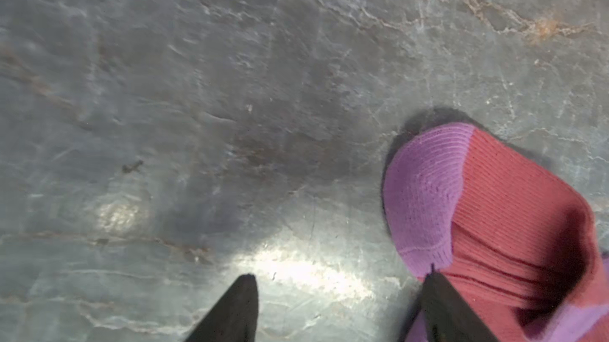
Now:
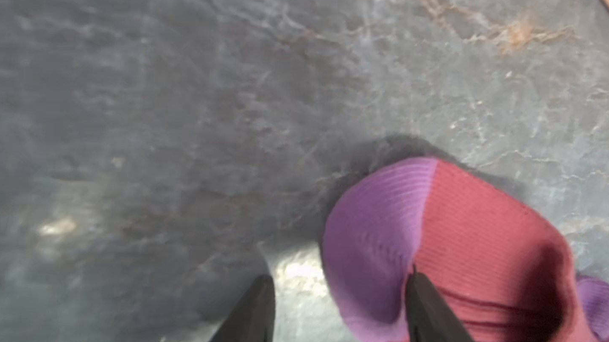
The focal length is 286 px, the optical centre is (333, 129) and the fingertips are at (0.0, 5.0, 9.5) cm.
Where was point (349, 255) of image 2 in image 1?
[402, 198]
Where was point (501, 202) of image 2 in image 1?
[529, 169]
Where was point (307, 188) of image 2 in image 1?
[372, 141]
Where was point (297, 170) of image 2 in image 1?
[366, 125]
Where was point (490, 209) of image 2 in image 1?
[519, 175]
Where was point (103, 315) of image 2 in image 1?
[230, 218]
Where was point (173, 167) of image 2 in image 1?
[283, 114]
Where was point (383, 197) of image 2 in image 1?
[431, 151]
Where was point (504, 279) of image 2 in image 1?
[531, 239]
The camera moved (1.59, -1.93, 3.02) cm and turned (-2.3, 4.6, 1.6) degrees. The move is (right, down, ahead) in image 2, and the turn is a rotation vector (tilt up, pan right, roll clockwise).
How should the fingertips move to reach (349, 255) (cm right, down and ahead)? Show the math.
Same point in image 1: (402, 198)
Lens distortion: small
With the camera's turn undone = (402, 198) rotated by (2.3, -4.6, -1.6) degrees = (379, 183)
Parallax in y = 183 - 255 = -72 px
Pixels from centre = 183 - 129 = 54 px
Depth = (focal length * move down - pixels from centre * move ahead) / parallax = (286 * (-1.93) - 54 * 3.02) / (-72) = (-551.98 - 163.08) / (-72) = -715.06 / (-72) = 9.9 cm
Right of the camera: about 0.5 cm
Down from the camera: about 4.1 cm
Offset = (right, down, depth) - fingertips = (0.5, 4.1, 9.9) - (0.0, 5.0, 9.5) = (0.5, -0.9, 0.4) cm
If I closed now, would that point be between the fingertips? maybe
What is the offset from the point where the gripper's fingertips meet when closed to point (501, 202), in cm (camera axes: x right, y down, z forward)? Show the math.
Same point in image 1: (529, 169)
Lens distortion: small
With the camera's turn undone = (529, 169) rotated by (2.3, -4.6, -1.6) degrees = (497, 151)
Parallax in y = 151 - 202 = -51 px
Pixels from centre = 151 - 129 = 22 px
Depth = (focal length * move down - pixels from centre * move ahead) / parallax = (286 * (-1.93) - 22 * 3.02) / (-51) = (-551.98 - 66.44) / (-51) = -618.42 / (-51) = 12.1 cm
Right of the camera: about 7.1 cm
Down from the camera: about 2.9 cm
Offset = (right, down, depth) - fingertips = (7.1, 2.9, 12.1) - (0.0, 5.0, 9.5) = (7.1, -2.1, 2.6) cm
If I closed now, would that point be between the fingertips? no
